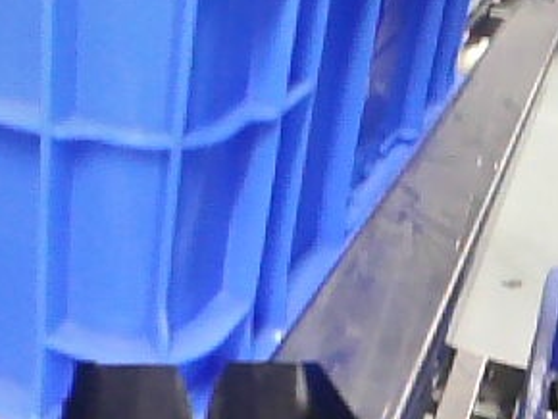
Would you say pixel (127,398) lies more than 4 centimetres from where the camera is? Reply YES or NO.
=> YES
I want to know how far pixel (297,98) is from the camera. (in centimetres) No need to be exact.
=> The depth is 25 centimetres.
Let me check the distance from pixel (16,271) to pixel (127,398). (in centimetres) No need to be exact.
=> Around 13 centimetres, point to point.
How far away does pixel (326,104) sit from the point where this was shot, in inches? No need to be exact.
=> It's 12 inches away.
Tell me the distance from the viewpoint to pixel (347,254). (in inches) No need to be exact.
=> Somewhere near 14 inches.
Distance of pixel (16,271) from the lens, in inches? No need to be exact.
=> The depth is 9 inches.
